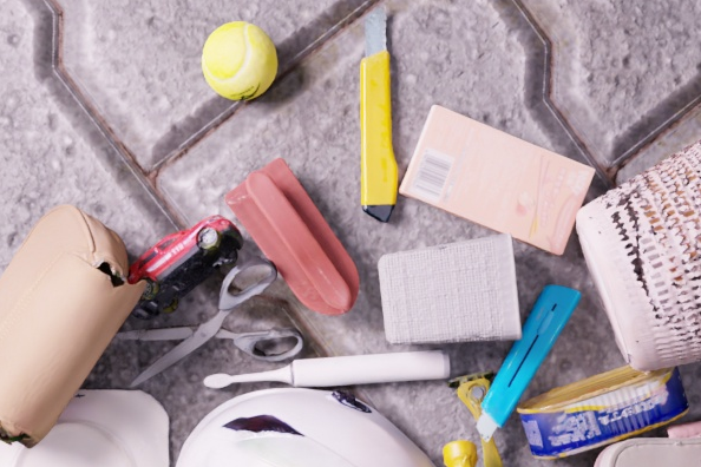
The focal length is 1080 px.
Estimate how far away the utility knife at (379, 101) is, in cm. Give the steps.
Edge pixels: (376, 8), (380, 221)
True size across the line of sight ≈ 19.0 cm
Apparent size = √((380 − 376)² + (221 − 8)²) = 213 px
Distance = focal length × true size / apparent size = 1080 × 19.0 / 213 = 96.3 cm
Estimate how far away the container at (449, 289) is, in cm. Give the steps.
Edge pixels: (380, 289), (517, 289)
True size across the line of sight ≈ 12.0 cm
Apparent size = 517 − 380 = 137 px
Distance = focal length × true size / apparent size = 1080 × 12.0 / 137 = 94.6 cm
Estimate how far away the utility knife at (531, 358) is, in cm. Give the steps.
Edge pixels: (567, 287), (481, 436)
True size across the line of sight ≈ 15.5 cm
Apparent size = √((567 − 481)² + (436 − 287)²) = 172 px
Distance = focal length × true size / apparent size = 1080 × 15.5 / 172 = 97.3 cm
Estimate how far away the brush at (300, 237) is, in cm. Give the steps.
Edge pixels: (249, 174), (346, 312)
True size across the line of sight ≈ 14.7 cm
Apparent size = √((346 − 249)² + (312 − 174)²) = 169 px
Distance = focal length × true size / apparent size = 1080 × 14.7 / 169 = 93.9 cm
